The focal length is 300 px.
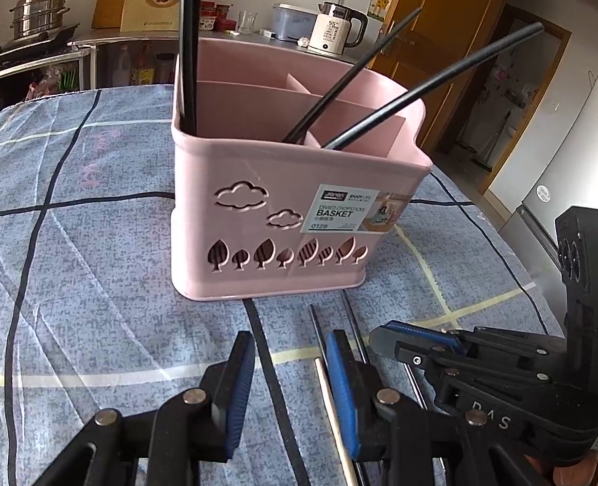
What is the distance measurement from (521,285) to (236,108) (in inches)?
14.76

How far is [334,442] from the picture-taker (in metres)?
0.139

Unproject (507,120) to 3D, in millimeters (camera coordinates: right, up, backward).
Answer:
(2739, 1647, -2976)

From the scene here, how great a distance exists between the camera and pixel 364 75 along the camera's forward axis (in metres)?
0.197

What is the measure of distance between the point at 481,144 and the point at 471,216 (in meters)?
3.705

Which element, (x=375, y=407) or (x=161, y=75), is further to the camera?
(x=161, y=75)

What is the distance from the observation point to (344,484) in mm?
122

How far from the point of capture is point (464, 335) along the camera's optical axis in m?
0.160

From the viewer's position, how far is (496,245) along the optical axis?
1.127 ft

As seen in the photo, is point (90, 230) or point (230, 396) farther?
point (90, 230)

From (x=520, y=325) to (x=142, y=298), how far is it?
0.357m

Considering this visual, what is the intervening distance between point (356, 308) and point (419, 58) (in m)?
1.485

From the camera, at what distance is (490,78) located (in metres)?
2.490

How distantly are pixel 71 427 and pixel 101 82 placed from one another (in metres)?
1.276

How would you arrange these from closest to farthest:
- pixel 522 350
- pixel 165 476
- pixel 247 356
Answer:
pixel 165 476, pixel 247 356, pixel 522 350

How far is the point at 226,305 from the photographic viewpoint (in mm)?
184

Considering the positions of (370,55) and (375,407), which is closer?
(375,407)

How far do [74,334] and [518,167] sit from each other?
121.31 inches

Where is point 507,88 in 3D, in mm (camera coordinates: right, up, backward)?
(2594, 1965, -2663)

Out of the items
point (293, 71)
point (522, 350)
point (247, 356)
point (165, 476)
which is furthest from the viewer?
point (293, 71)

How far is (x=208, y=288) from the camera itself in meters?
0.180

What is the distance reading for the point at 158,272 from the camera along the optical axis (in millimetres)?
184

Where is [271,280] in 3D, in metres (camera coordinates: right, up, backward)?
(-0.018, -0.025, -0.195)
